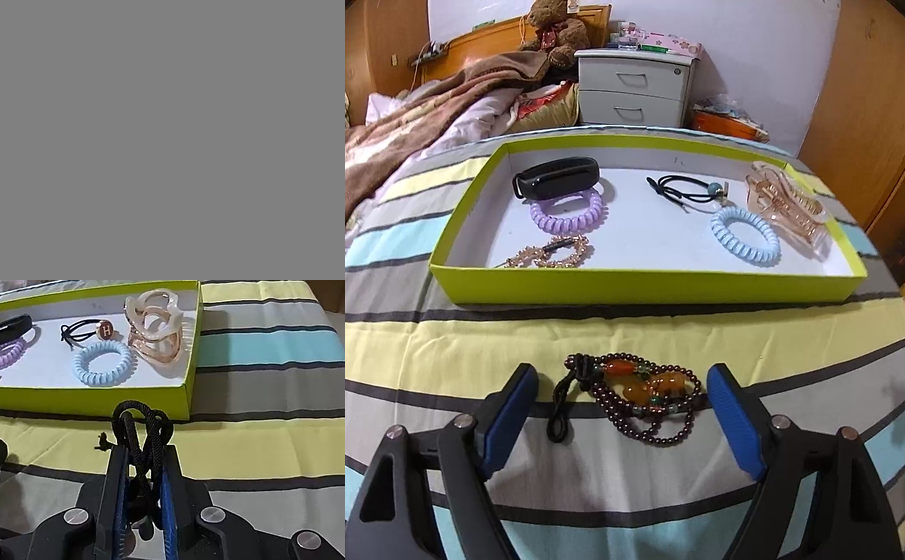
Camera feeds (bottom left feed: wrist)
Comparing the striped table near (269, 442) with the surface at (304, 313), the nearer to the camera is the striped table near (269, 442).
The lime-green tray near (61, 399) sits 8.5 in from the camera.
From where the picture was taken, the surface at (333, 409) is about 7.9 in away.
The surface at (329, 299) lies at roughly 41.2 in from the camera.
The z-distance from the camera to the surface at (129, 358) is 10.1 in.
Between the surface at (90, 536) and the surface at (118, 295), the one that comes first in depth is the surface at (90, 536).
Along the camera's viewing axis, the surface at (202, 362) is 10.0 in out.
